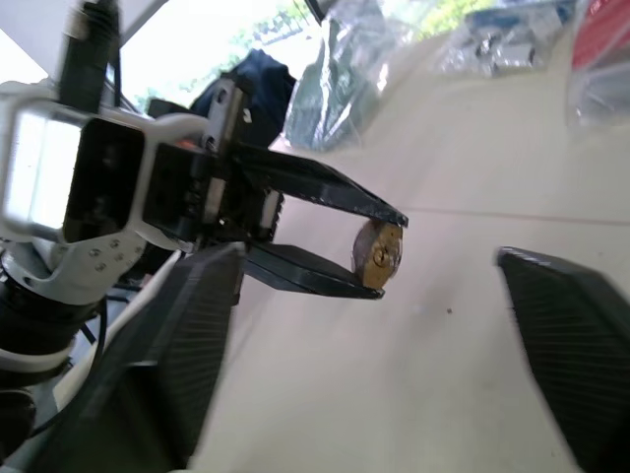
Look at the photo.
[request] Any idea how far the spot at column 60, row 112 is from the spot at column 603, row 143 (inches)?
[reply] I'd say 13.1 inches.
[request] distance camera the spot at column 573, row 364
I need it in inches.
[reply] Somewhere near 2.7 inches.
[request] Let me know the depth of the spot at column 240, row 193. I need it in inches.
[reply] About 6.8 inches from the camera.
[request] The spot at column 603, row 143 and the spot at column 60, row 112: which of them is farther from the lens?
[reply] The spot at column 603, row 143 lies farther out.
